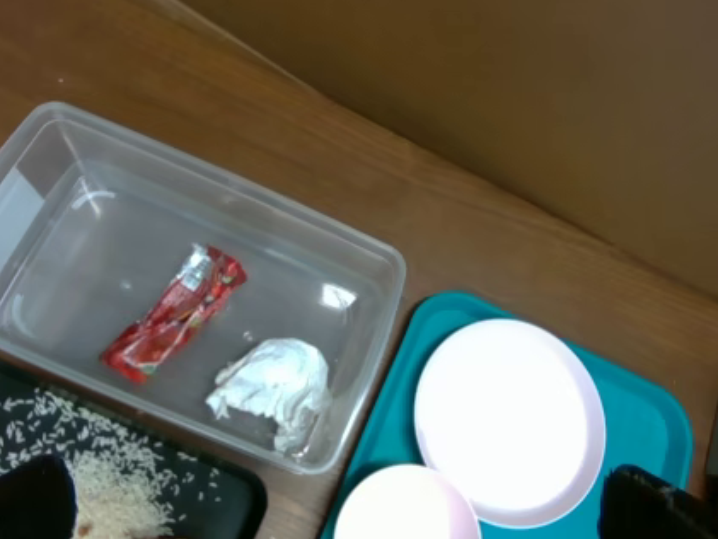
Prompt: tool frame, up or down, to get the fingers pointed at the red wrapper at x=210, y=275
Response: down

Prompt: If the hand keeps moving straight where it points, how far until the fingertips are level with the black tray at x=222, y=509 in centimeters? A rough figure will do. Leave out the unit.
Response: 26

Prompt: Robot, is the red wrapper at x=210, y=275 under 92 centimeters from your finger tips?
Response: Yes.

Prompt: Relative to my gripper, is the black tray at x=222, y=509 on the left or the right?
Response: left

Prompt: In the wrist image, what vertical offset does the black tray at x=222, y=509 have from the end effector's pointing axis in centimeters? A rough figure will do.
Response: down: 29

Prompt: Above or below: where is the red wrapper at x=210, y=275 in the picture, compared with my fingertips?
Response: Above.

